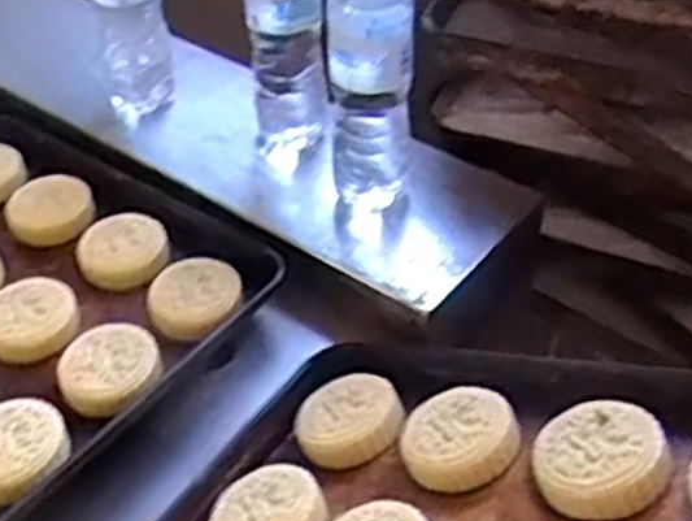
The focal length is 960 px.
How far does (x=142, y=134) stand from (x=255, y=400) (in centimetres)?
32.2

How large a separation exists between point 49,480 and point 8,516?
0.111 ft

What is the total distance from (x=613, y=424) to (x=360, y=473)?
0.561 feet

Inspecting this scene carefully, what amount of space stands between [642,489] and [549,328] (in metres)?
0.48

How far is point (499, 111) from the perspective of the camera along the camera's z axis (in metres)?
0.97

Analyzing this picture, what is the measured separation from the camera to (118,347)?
0.70 meters

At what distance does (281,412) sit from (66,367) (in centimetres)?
15.9

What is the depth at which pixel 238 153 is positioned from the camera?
0.88 metres

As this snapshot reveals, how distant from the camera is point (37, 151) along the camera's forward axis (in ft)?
2.95

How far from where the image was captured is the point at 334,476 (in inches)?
25.04

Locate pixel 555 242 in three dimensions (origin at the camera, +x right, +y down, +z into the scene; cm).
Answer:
(20.3, -1.8, 93.8)

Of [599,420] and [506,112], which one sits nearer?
[599,420]

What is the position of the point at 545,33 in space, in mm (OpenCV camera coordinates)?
(186, -211, 885)

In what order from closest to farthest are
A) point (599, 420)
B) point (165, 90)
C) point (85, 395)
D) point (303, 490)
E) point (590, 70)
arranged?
1. point (599, 420)
2. point (303, 490)
3. point (85, 395)
4. point (590, 70)
5. point (165, 90)

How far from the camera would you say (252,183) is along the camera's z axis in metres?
0.87

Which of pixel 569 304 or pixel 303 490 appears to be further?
pixel 569 304

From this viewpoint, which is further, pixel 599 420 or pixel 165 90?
pixel 165 90

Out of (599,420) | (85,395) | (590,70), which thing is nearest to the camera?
(599,420)

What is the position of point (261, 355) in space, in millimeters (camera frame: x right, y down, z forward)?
(-65, 73, 748)

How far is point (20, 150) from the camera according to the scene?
90.6 centimetres

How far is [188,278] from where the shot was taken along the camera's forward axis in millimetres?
751

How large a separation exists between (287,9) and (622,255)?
0.41m

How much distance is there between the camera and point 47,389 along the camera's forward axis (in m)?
0.71
